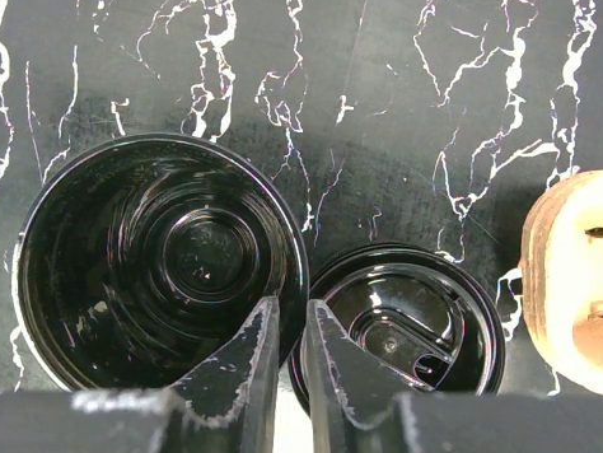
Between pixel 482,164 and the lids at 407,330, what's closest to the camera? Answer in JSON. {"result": "lids at 407,330"}
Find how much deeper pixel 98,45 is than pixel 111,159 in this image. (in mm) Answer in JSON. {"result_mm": 139}
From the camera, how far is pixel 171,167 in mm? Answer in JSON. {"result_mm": 172}
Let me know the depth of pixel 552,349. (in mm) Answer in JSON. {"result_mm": 231}
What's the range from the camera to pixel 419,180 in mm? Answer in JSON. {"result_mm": 294}
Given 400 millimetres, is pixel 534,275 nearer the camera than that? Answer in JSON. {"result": true}
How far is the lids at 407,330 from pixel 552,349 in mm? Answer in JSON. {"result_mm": 71}
